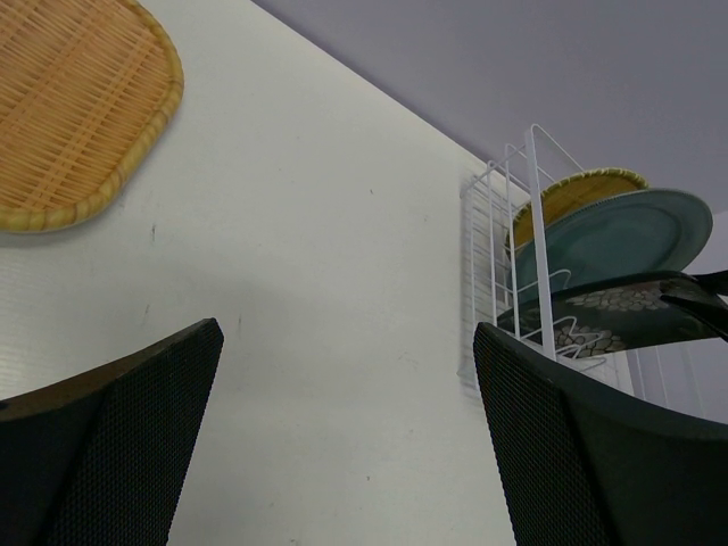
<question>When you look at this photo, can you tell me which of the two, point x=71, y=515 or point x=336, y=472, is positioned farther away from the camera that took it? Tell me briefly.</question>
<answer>Point x=336, y=472, it's more distant.</answer>
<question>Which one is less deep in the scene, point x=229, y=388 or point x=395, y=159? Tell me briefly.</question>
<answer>Point x=229, y=388 is closer to the camera.</answer>
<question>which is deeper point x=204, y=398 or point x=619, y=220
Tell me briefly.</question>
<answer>The farther one is point x=619, y=220.</answer>
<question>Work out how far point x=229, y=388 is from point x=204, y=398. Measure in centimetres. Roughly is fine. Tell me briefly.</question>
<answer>That's roughly 18 cm.</answer>
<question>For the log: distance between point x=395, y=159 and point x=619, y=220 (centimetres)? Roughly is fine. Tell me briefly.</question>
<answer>They're about 25 cm apart.</answer>
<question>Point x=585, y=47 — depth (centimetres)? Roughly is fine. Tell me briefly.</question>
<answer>Roughly 47 cm.</answer>
